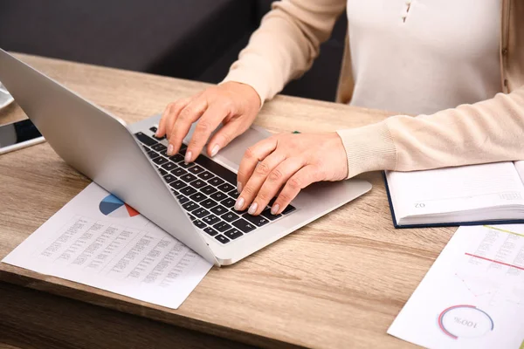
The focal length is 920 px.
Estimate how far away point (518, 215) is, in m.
1.176
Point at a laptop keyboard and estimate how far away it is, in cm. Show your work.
Position in the image: (206, 191)
Edge pixels: (134, 133), (255, 229)
Apparent size = √((255 - 134)² + (229 - 133)²) = 154 px
True size ≈ 20.4 cm
Depth = focal length × true size / apparent size = 920 × 20.4 / 154 = 121.9 cm
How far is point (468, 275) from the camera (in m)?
1.099
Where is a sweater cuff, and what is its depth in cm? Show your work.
Position in the image: (368, 148)
Edge pixels: (344, 146), (396, 151)
Apparent size = √((396 - 344)² + (151 - 146)²) = 52 px
True size ≈ 7.0 cm
Depth = focal length × true size / apparent size = 920 × 7.0 / 52 = 123.8 cm
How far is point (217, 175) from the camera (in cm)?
127.1
